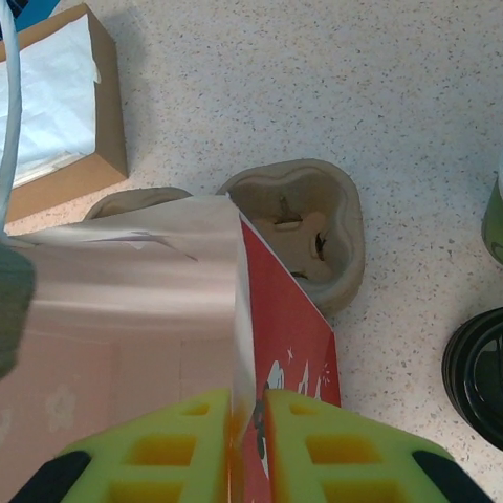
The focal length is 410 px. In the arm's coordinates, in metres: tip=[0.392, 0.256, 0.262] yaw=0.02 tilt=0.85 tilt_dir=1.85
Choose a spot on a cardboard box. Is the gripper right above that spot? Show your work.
Cardboard box: pixel (103, 126)
Spot straight below the gripper: (335, 406)
Error right in the image ≈ -0.212 m
Error up in the image ≈ 0.275 m
Image right, in the arm's axes = (cos(yaw), sin(yaw)) = (cos(0.02), sin(0.02)) = (1.000, 0.020)
Image up, in the arm's axes = (-sin(yaw), cos(yaw)) = (-0.020, 1.000)
Move = error right × image right + error up × image up = -0.212 × (1.000, 0.020) + 0.275 × (-0.020, 1.000) = (-0.217, 0.271) m
New position = tip + move = (0.392, 0.256) + (-0.217, 0.271) = (0.175, 0.527) m
Length of the move = √((-0.217)² + 0.271²) = 0.347 m
Lined up (within 0.02 m)? 0.347 ≥ 0.02, so no
